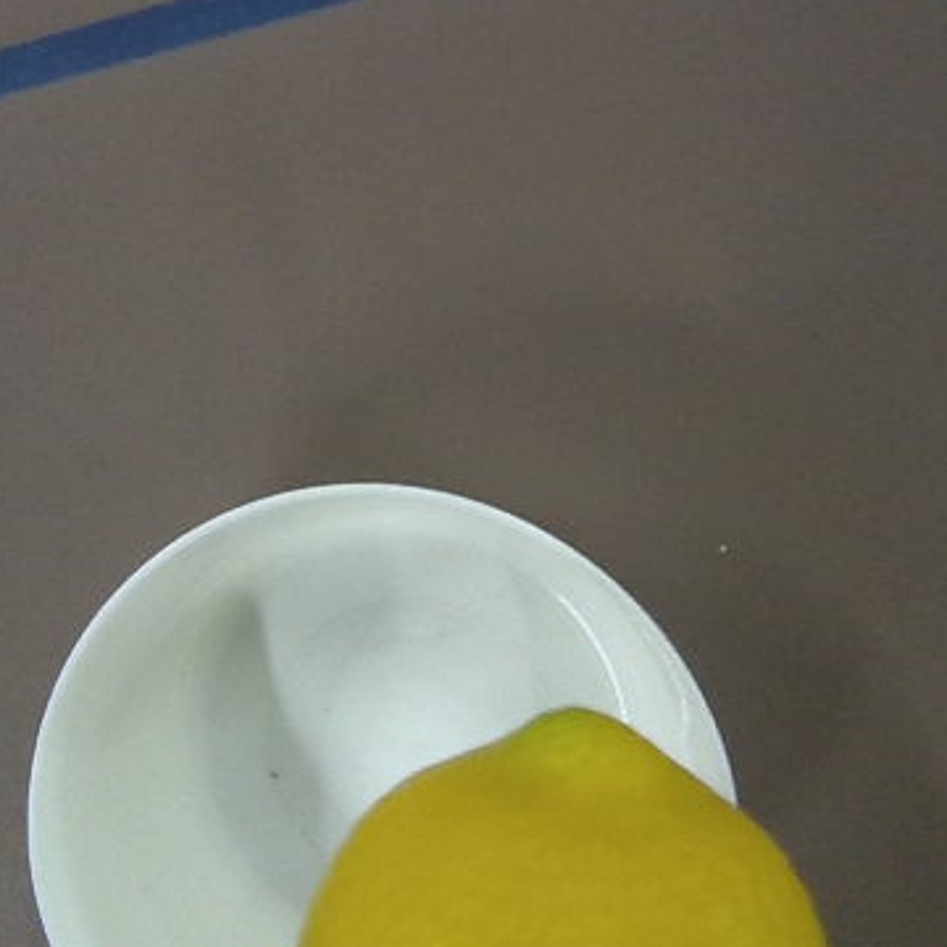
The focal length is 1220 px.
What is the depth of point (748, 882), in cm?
14.0
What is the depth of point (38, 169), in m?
0.253
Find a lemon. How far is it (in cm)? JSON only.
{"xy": [558, 850], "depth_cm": 13.8}
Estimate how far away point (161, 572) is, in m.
0.209
